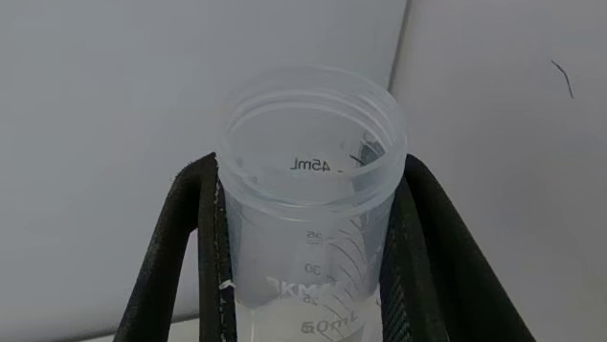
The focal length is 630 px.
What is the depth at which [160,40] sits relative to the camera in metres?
0.307

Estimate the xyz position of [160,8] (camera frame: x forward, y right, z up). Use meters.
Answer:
(0.296, -0.069, 0.078)

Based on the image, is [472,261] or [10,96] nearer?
[472,261]

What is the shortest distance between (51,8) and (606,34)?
0.744ft

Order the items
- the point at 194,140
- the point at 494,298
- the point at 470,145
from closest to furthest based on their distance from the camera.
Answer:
the point at 494,298 < the point at 470,145 < the point at 194,140

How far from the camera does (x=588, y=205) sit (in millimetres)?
249

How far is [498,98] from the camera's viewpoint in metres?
0.290

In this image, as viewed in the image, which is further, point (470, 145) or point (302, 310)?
point (470, 145)

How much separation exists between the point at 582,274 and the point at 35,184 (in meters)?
0.272

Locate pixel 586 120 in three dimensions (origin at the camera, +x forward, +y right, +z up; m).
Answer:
(0.244, 0.105, 0.019)

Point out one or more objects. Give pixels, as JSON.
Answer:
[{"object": "empty clear test tube", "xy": [308, 229]}]

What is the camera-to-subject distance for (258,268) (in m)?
0.149

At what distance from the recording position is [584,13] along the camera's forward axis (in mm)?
237

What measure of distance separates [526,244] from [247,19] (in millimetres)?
171

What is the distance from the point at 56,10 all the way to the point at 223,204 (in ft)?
0.582

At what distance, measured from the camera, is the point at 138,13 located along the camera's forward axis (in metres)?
0.294

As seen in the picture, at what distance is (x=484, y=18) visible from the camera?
0.289 m

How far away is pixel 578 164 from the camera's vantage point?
0.251 metres
